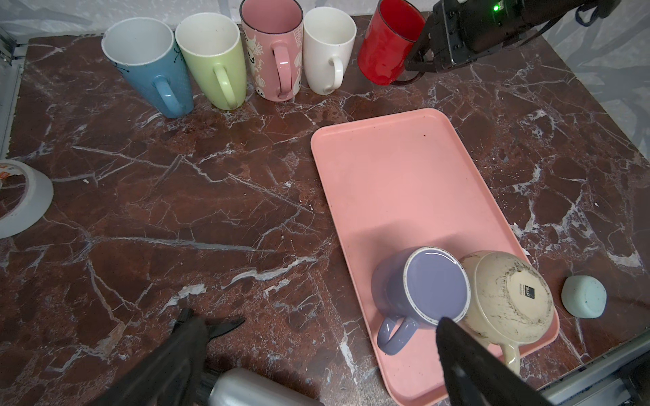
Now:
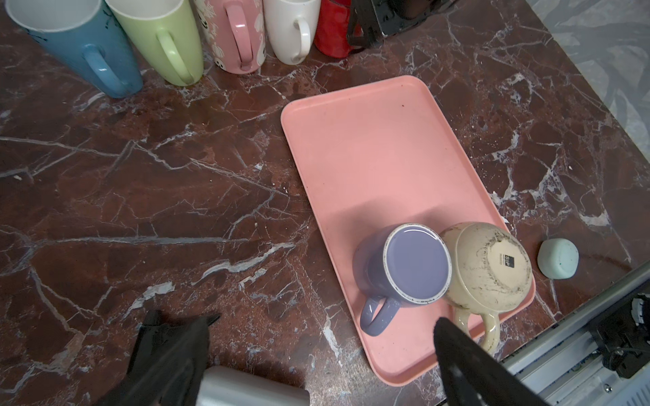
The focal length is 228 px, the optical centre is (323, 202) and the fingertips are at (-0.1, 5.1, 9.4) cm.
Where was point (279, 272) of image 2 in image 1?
[301, 284]
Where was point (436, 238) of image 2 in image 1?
[455, 263]
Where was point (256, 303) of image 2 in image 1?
[278, 312]
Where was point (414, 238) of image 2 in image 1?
[434, 261]
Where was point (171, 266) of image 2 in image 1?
[205, 269]
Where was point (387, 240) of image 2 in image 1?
[407, 261]
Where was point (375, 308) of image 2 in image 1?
[393, 327]
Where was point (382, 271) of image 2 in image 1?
[401, 290]
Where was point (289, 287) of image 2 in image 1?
[309, 300]
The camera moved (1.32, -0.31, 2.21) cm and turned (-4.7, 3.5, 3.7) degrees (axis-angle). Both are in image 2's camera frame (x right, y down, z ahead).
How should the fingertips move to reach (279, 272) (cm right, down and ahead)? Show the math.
Match in image 1: (301, 284)
Lens distortion: small
Without the rotation = (301, 284) rotated by (4.7, -3.5, -3.7) degrees = (292, 266)
Parallax in x = 292 - 279 = 13 px
Pixels from centre = 292 - 323 = -31 px
Depth = (focal length * move right - pixels from centre * move ahead) / parallax = (228 * 1.32 - (-31) * 2.21) / 13 = (300.96 - (-68.51)) / 13 = 369.47 / 13 = 28.4 cm
Right of the camera ≈ -5.5 cm
Down from the camera ≈ 8.2 cm
From the fingertips = (right, down, depth) - fingertips = (-5.5, 8.2, 28.4) - (-0.1, 5.1, 9.4) = (-5.4, 3.1, 19.0) cm
Would closing now pinch that exact spot? no
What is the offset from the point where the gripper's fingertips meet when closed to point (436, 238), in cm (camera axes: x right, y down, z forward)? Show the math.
Match in image 1: (455, 263)
Lens distortion: small
Without the rotation = (455, 263) rotated by (4.7, -3.5, -3.7) degrees = (438, 234)
Parallax in y = 234 - 238 = -4 px, too small to triangulate
Depth by eye ≈ 23.9 cm
Right of the camera ≈ 11.8 cm
Down from the camera ≈ 3.5 cm
From the fingertips = (right, down, depth) - fingertips = (11.8, 3.5, 23.9) - (-0.1, 5.1, 9.4) = (11.9, -1.6, 14.5) cm
Would closing now pinch that exact spot? no
